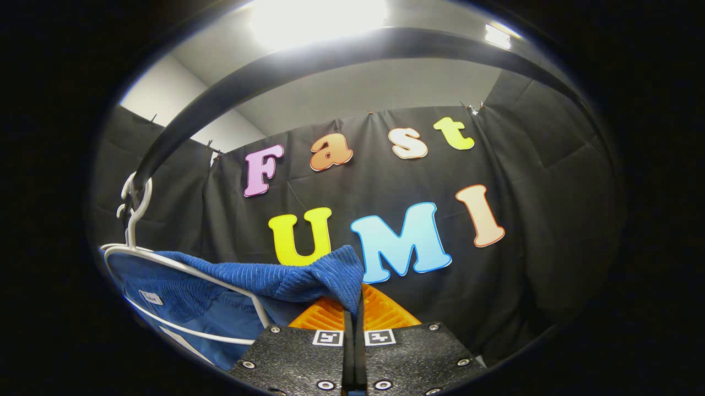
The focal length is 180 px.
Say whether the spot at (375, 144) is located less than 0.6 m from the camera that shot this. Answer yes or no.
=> No.
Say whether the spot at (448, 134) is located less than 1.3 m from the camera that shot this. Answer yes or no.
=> Yes.
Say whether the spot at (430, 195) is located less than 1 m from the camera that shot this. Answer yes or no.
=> Yes.
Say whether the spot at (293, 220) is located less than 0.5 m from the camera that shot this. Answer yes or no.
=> No.
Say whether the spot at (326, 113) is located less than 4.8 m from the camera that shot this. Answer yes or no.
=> Yes.
